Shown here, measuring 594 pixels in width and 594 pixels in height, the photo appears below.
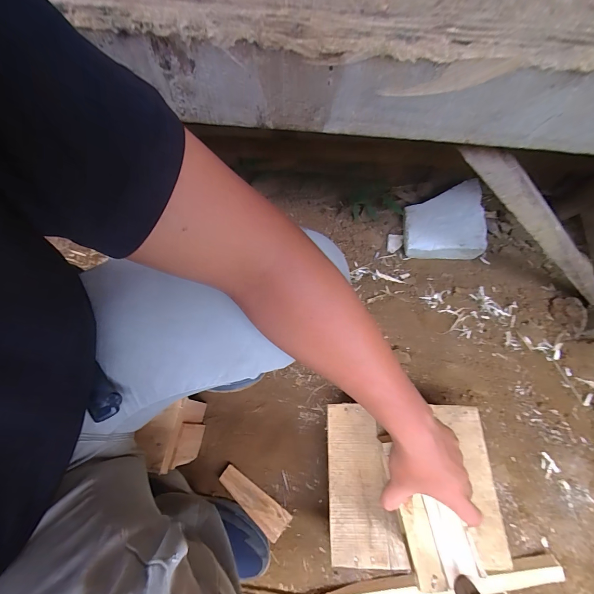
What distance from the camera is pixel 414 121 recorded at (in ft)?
0.87

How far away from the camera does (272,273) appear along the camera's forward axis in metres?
0.22

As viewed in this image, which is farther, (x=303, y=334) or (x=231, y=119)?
(x=231, y=119)

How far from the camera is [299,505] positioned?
0.57 m

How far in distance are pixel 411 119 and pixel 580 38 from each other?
118 mm

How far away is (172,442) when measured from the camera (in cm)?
49.3

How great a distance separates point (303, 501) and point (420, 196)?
81.8 centimetres

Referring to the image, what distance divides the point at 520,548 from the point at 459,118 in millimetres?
696

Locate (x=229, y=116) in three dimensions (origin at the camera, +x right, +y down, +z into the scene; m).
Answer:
(-0.062, -0.167, 0.276)

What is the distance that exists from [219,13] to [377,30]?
11.7 centimetres

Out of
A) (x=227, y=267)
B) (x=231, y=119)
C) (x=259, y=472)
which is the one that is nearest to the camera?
(x=227, y=267)

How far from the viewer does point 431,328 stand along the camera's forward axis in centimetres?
74.1

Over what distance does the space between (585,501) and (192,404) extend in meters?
0.75

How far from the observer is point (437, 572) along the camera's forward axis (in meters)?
0.34

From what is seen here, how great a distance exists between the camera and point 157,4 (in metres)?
0.22

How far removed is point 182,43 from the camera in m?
0.22

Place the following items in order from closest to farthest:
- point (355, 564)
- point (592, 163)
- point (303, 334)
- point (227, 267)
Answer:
point (227, 267)
point (303, 334)
point (355, 564)
point (592, 163)

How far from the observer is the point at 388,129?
0.900ft

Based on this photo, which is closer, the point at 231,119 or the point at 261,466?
the point at 231,119

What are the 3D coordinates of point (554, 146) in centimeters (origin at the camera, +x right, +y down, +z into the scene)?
(23.9, -14.0, 27.7)

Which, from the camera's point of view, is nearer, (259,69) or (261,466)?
(259,69)

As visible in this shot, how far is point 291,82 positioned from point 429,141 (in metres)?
0.14

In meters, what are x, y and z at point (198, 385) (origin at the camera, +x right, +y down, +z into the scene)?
(-0.117, 0.105, 0.358)
